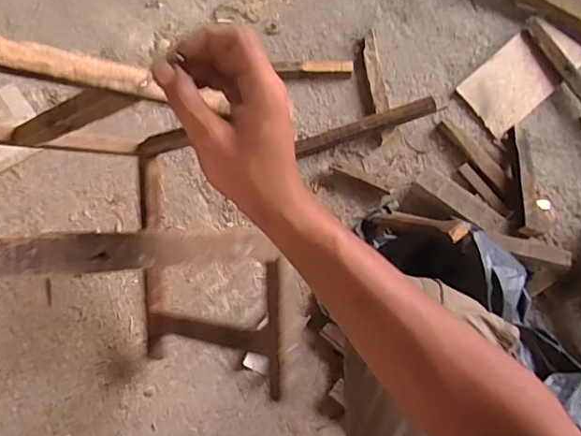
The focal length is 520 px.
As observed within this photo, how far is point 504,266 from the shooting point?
2.289ft

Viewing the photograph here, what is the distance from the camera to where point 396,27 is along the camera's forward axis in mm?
1058

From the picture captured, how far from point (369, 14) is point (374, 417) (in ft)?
2.82

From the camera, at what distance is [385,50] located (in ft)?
3.36

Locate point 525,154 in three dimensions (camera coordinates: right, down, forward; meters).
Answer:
(0.410, -0.110, 0.894)

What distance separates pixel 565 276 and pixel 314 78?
565 mm

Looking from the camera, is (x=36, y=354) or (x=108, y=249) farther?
(x=36, y=354)

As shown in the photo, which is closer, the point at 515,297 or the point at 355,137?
the point at 515,297

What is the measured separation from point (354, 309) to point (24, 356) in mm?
635

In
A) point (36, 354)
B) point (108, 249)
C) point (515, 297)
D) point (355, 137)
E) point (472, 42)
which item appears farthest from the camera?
point (472, 42)

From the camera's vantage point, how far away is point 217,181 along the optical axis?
0.35 meters

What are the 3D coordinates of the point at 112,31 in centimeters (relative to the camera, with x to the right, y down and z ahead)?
(-34.7, -36.6, 101.3)

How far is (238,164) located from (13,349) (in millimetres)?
646

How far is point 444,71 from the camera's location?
1011 mm

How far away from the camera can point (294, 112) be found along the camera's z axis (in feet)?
3.21

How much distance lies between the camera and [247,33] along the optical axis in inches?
13.01

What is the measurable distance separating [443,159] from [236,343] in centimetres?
53.0

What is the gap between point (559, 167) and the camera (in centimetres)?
91.5

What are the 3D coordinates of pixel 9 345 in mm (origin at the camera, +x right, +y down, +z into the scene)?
(-423, 192, 805)

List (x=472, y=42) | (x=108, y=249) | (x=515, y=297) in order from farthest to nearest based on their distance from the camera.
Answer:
(x=472, y=42)
(x=515, y=297)
(x=108, y=249)

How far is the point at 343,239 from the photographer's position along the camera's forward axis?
0.36 metres

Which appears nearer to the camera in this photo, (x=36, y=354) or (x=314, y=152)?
(x=36, y=354)

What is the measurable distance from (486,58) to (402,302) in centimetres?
82.7
